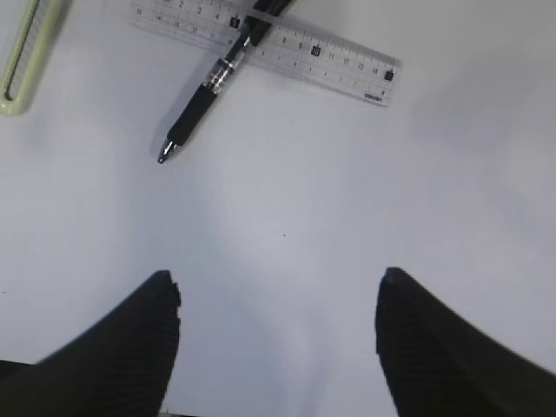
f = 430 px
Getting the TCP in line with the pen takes 0.4 inches to the left and 2.2 inches up.
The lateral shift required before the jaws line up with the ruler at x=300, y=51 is 0.7 inches to the right.
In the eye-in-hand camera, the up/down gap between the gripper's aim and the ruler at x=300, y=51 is 1.7 inches up.
